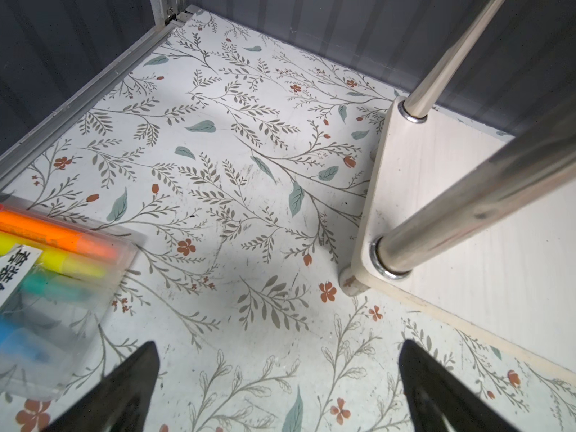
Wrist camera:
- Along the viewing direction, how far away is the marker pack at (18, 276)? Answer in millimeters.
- 152 millimeters
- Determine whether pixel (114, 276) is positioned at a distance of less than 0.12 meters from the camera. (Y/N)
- N
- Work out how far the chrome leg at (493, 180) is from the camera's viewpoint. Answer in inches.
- 4 inches
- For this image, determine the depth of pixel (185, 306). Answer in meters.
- 0.18 meters
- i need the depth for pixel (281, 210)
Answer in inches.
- 10 inches
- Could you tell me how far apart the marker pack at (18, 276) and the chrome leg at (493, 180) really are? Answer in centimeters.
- 27 centimeters
